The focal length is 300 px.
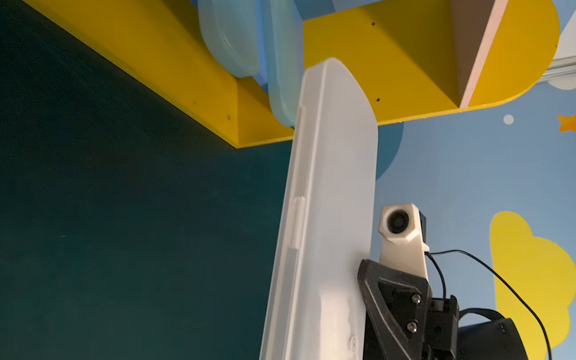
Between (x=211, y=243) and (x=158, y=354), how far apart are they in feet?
0.54

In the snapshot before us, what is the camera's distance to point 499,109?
0.75 meters

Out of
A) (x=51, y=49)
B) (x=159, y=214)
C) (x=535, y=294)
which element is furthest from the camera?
(x=535, y=294)

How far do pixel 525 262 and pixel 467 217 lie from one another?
0.536ft

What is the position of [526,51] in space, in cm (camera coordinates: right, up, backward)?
(35.6, 17.9, -42.2)

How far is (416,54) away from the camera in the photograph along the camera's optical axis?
1.603ft

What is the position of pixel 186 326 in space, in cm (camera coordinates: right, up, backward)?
(-13.8, -19.2, -41.7)

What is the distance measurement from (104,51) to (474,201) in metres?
0.76

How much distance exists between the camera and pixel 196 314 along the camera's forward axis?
439 mm

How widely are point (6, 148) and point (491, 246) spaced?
82.3cm

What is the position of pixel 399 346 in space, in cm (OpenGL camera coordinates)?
(7.3, -10.2, -17.4)

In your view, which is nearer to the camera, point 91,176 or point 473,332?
point 473,332

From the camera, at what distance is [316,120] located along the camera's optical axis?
17.2 cm

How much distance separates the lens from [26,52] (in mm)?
307

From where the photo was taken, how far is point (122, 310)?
340 mm

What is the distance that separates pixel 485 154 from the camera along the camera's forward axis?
2.373 ft

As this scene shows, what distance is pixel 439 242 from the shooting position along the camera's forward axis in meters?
0.70

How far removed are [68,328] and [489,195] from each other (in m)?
0.82

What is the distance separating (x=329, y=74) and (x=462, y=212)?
2.230 ft

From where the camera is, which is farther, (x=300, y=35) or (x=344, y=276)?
(x=300, y=35)

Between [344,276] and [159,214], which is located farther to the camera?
[159,214]

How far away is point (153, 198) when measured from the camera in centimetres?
40.2

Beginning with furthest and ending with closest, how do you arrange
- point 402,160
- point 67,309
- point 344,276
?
point 402,160 > point 67,309 > point 344,276
